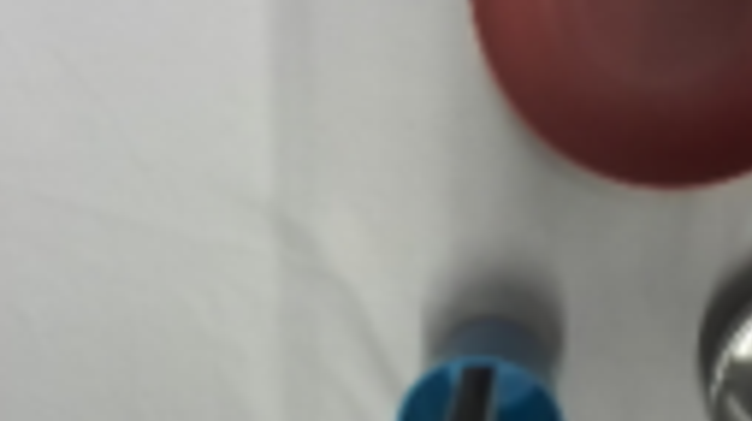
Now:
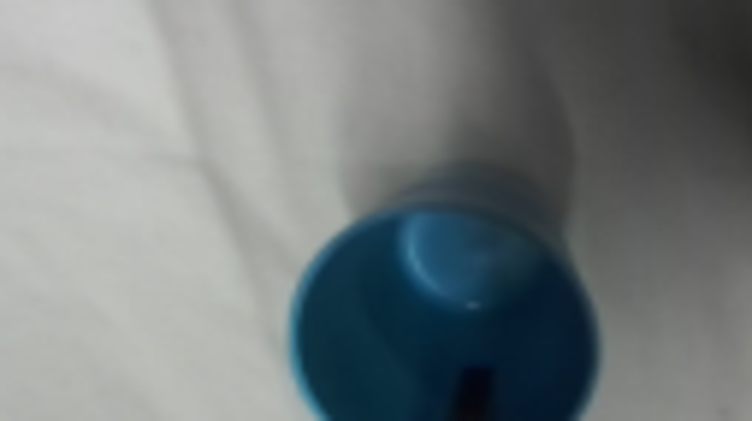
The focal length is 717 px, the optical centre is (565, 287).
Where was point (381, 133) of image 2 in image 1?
[456, 289]
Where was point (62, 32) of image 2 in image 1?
[285, 190]
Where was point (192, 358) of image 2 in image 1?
[288, 395]
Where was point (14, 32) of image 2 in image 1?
[256, 183]
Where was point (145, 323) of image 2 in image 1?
[265, 365]
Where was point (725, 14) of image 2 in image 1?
[670, 274]
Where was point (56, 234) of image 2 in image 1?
[231, 299]
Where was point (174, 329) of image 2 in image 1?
[284, 374]
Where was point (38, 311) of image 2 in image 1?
[198, 342]
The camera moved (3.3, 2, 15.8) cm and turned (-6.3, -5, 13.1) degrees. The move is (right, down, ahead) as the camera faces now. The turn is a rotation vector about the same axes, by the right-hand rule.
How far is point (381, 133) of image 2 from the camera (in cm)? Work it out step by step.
In image 1: (456, 289)
Lens distortion: small
Corrected for the turn = (456, 289) rotated by (6.3, 5, -13.1) degrees = (513, 228)
Shift in x = 513 − 381 = 132 px
Pixels from centre = 513 − 565 = -52 px
Depth = (focal length × move right − pixels from centre × move ahead) / shift = (717 × 3.3 − (-52) × 15.8) / 132 = (2366.1 − (-821.6)) / 132 = 3187.7 / 132 = 24.1 cm
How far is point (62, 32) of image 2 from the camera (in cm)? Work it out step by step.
In image 1: (285, 190)
Lens distortion: small
Corrected for the turn = (285, 190) rotated by (6.3, 5, -13.1) degrees = (327, 172)
Shift in x = 327 − 62 = 265 px
Pixels from centre = 327 − 565 = -238 px
Depth = (focal length × move right − pixels from centre × move ahead) / shift = (717 × 3.3 − (-238) × 15.8) / 265 = (2366.1 − (-3760.4)) / 265 = 6126.5 / 265 = 23.1 cm
